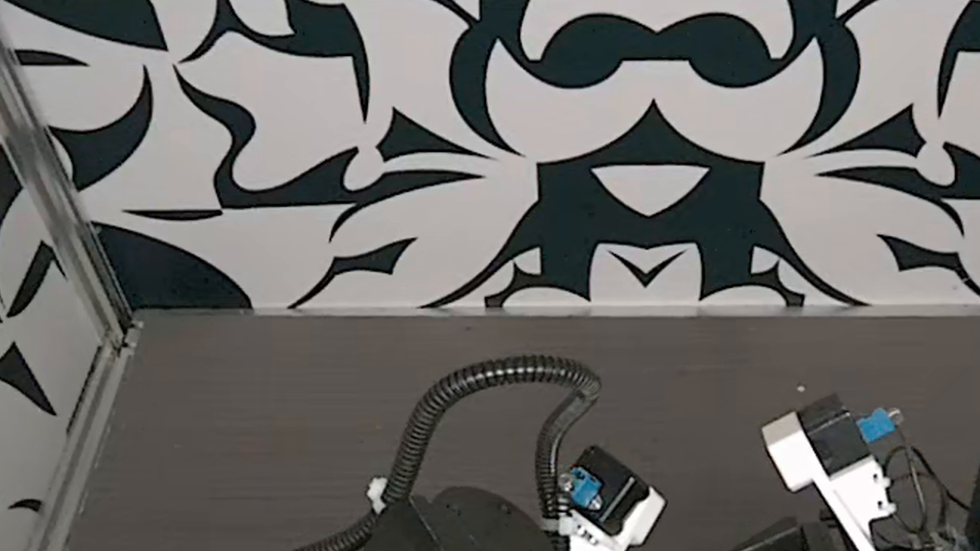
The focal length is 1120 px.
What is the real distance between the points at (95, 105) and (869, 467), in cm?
86.5
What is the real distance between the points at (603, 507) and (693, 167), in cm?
69.8
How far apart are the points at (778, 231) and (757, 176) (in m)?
0.075
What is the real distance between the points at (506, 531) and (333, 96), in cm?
75.2
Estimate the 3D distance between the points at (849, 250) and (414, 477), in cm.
88.6
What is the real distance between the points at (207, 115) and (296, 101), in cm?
8.9
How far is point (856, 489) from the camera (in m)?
0.586
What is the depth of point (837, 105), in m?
1.082
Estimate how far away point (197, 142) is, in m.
1.107
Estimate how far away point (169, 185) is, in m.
1.147
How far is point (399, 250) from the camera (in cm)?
122.2
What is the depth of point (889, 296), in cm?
126.2
